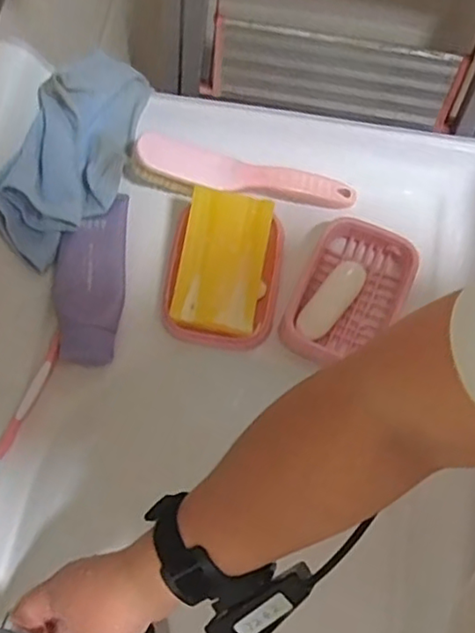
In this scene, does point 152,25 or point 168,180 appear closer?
point 168,180

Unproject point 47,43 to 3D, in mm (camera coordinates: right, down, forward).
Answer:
(-182, -260, 618)

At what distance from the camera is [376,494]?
0.314 meters

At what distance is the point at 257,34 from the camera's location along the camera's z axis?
2.700 ft

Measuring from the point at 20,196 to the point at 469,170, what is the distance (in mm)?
388

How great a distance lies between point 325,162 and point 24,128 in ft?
0.872

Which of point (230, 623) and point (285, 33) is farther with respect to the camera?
point (285, 33)

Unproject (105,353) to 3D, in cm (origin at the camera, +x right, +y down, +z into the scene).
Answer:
(-10.7, 3.0, 50.3)

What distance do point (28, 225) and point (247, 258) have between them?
184 millimetres

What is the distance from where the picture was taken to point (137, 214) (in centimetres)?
57.3

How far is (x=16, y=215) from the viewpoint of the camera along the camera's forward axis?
1.698 feet

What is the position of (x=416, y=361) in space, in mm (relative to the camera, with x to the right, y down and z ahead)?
(79, 20, 279)

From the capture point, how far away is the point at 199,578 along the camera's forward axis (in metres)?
0.349

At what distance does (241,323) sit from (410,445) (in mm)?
236

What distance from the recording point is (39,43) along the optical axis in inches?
23.74

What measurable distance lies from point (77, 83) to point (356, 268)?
11.30 inches

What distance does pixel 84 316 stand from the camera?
1.648 feet

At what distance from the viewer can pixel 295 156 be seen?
58.4 cm

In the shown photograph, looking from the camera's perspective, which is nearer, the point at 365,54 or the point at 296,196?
the point at 296,196

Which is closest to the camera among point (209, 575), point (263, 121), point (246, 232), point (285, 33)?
point (209, 575)

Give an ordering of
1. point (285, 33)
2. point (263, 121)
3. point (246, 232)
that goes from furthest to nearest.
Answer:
point (285, 33) → point (263, 121) → point (246, 232)

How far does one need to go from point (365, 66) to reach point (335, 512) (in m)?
0.680

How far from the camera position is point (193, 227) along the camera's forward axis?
1.598 ft
